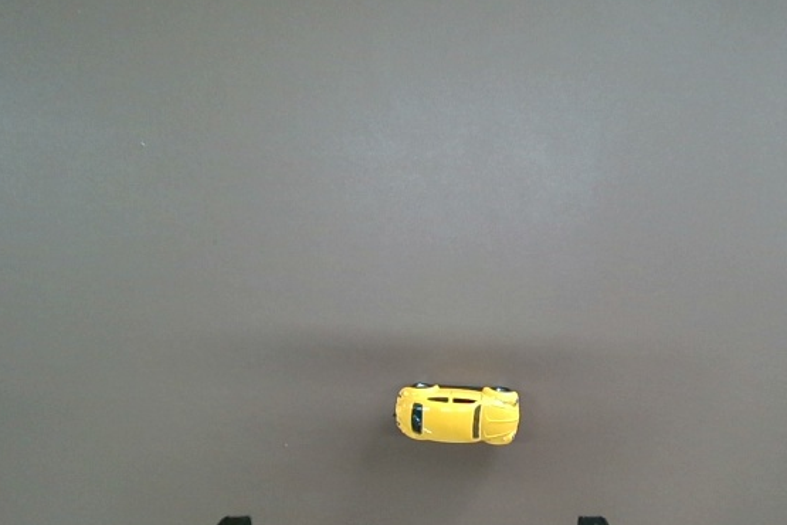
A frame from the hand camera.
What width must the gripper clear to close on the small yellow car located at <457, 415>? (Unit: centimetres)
4.7

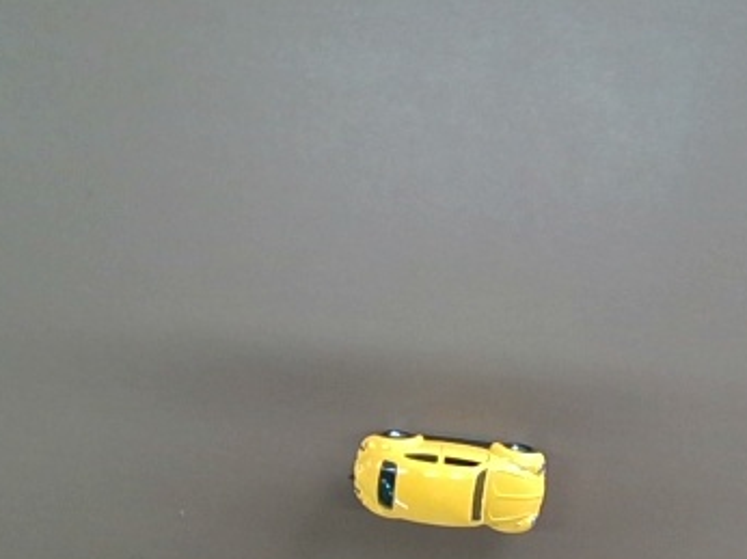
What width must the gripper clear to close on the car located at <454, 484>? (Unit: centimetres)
4.5

